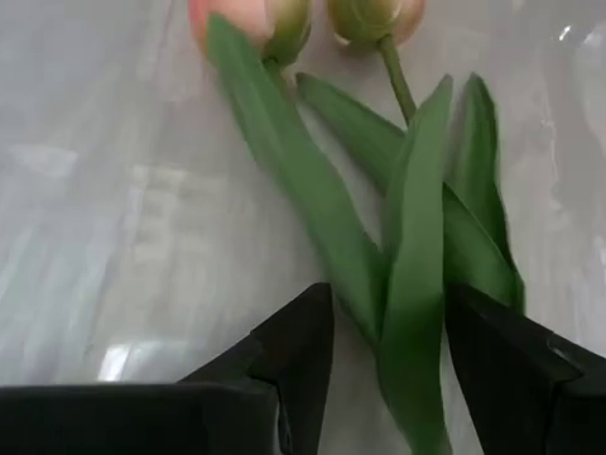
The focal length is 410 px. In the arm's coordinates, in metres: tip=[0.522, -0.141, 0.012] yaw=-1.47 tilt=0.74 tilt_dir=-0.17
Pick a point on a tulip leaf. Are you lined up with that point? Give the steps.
Tulip leaf: at (480, 266)
Going straight down, the gripper lands at: (389, 302)
Error right in the picture ~ 0.024 m
Error up in the picture ~ 0.010 m
Picture right, in the arm's axes = (cos(yaw), sin(yaw)) = (cos(-1.47), sin(-1.47)) = (0.101, -0.995)
Picture up, in the arm's axes = (-sin(yaw), cos(yaw)) = (0.995, 0.101)
Move = error right * picture right + error up * picture up = 0.024 * (0.101, -0.995) + 0.010 * (0.995, 0.101) = (0.012, -0.023) m
Goal = tip + move = (0.522, -0.141) + (0.012, -0.023) = (0.534, -0.164) m
Distance to move = sqrt(0.012**2 + (-0.023)**2) = 0.026 m
Lined up (within 0.02 m)? 0.026 >= 0.02, so no
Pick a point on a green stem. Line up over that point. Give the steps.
Green stem: at (388, 49)
Going straight down, the gripper lands at: (389, 302)
Error right in the picture ~ 0.000 m
Error up in the picture ~ 0.077 m
Picture right, in the arm's axes = (cos(yaw), sin(yaw)) = (cos(-1.47), sin(-1.47)) = (0.101, -0.995)
Picture up, in the arm's axes = (-sin(yaw), cos(yaw)) = (0.995, 0.101)
Move = error right * picture right + error up * picture up = 0.000 * (0.101, -0.995) + 0.077 * (0.995, 0.101) = (0.077, 0.008) m
Goal = tip + move = (0.522, -0.141) + (0.077, 0.008) = (0.599, -0.133) m
Distance to move = sqrt(0.077**2 + 0.008**2) = 0.077 m
Lined up before moving (within 0.02 m)? 0.077 >= 0.02, so no
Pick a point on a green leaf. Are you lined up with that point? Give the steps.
Green leaf: at (287, 153)
Going straight down, the gripper lands at: (389, 302)
Error right in the picture ~ -0.029 m
Error up in the picture ~ 0.037 m
Picture right, in the arm's axes = (cos(yaw), sin(yaw)) = (cos(-1.47), sin(-1.47)) = (0.101, -0.995)
Picture up, in the arm's axes = (-sin(yaw), cos(yaw)) = (0.995, 0.101)
Move = error right * picture right + error up * picture up = -0.029 * (0.101, -0.995) + 0.037 * (0.995, 0.101) = (0.034, 0.033) m
Goal = tip + move = (0.522, -0.141) + (0.034, 0.033) = (0.556, -0.108) m
Distance to move = sqrt(0.034**2 + 0.033**2) = 0.047 m
Lined up (within 0.02 m)? 0.047 >= 0.02, so no
